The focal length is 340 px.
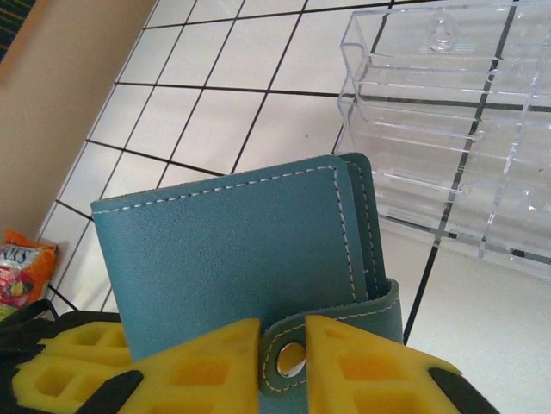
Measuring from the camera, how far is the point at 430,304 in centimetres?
22.0

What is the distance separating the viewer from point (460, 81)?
257mm

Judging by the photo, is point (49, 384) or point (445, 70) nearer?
point (49, 384)

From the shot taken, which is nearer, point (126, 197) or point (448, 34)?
point (126, 197)

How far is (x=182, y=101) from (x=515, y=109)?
0.346 m

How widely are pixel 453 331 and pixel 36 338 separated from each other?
0.710ft

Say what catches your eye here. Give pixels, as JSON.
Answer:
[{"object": "clear tray", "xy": [448, 129]}]

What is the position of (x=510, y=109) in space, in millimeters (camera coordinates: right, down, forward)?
(163, -70, 233)

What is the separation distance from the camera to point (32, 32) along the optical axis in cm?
49.3

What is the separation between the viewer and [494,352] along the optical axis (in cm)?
19.6

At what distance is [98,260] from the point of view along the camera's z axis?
40.3 centimetres

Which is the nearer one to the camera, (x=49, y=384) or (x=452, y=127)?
(x=49, y=384)

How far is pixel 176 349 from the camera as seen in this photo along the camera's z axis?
2.86 inches

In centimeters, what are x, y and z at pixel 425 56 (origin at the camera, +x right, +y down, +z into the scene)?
(12.4, -12.7, 27.9)

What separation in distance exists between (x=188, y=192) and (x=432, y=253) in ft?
0.637

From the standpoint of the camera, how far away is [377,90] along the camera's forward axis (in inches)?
11.43

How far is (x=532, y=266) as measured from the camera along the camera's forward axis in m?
0.200

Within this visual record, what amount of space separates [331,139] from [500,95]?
127 millimetres
